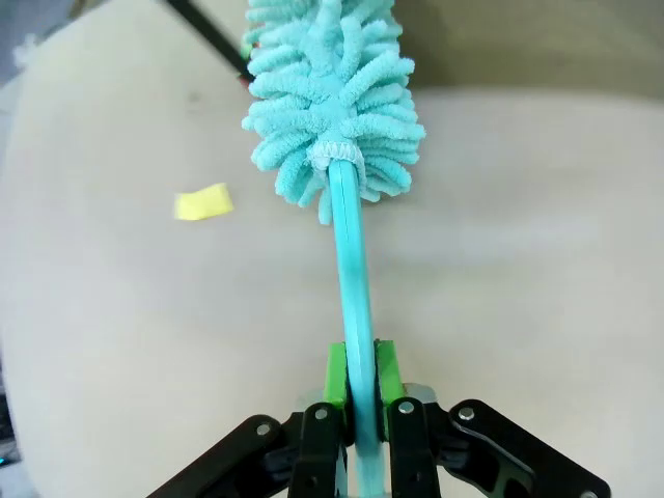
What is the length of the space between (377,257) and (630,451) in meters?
0.222

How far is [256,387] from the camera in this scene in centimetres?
23.1

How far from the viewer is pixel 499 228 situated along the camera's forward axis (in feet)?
0.666

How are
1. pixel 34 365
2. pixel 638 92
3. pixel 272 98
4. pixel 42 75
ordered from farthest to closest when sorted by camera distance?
pixel 42 75, pixel 34 365, pixel 638 92, pixel 272 98

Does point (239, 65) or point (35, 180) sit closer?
point (239, 65)

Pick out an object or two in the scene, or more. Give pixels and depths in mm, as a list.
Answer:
- duster (332, 93): 130 mm

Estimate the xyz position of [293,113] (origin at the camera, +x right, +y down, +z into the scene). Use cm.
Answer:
(-1.6, -5.1, 12.9)

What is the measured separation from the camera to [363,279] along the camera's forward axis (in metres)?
0.127

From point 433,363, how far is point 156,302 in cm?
19.4

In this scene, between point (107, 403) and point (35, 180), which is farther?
point (35, 180)

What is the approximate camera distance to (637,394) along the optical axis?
0.174 metres

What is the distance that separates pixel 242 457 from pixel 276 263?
152mm

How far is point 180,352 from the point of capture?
24.5cm

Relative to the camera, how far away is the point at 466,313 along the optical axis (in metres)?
0.205

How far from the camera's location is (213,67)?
0.252 m

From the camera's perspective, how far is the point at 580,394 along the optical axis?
185 millimetres

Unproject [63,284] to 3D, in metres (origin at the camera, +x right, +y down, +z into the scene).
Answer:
(-0.247, 0.027, 0.279)

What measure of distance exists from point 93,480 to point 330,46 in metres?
0.408
